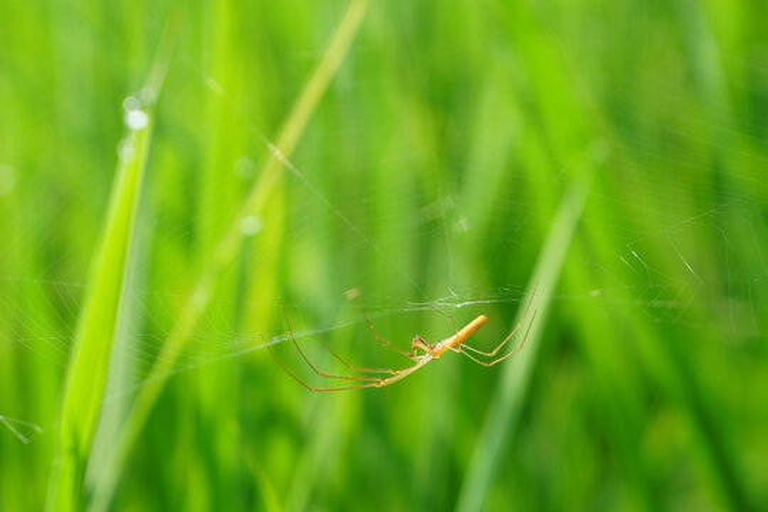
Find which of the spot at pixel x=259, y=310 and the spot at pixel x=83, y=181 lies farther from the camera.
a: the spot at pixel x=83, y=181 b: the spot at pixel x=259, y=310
a
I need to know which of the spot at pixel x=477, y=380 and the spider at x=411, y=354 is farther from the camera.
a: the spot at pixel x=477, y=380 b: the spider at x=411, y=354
a
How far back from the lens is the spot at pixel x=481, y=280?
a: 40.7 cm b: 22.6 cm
b
